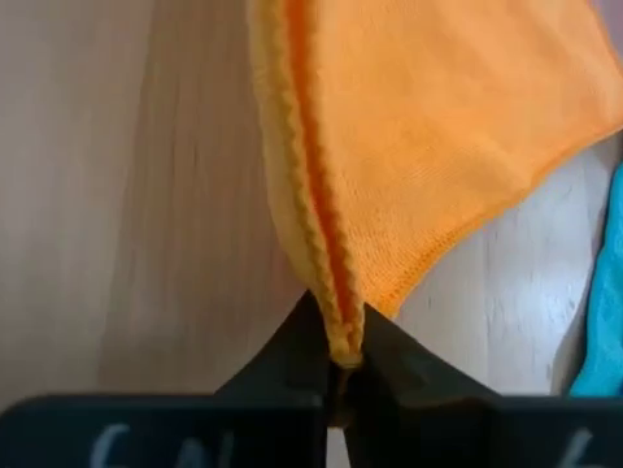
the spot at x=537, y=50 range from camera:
22.0 cm
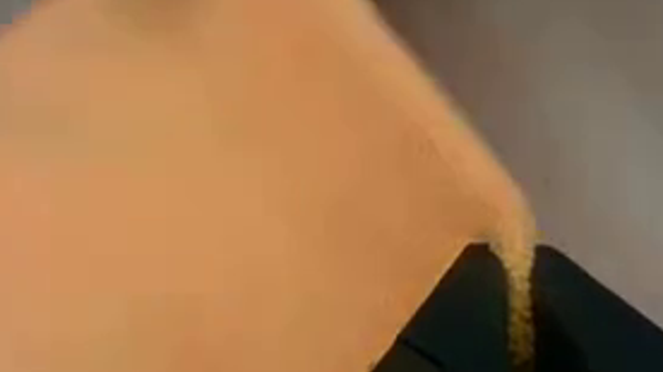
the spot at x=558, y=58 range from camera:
18.2 cm
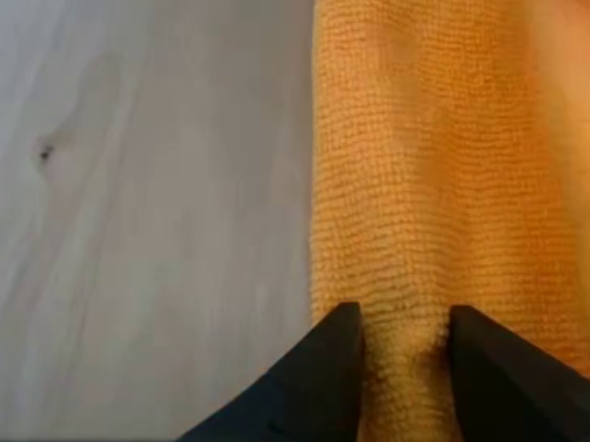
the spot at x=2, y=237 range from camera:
11.8 cm
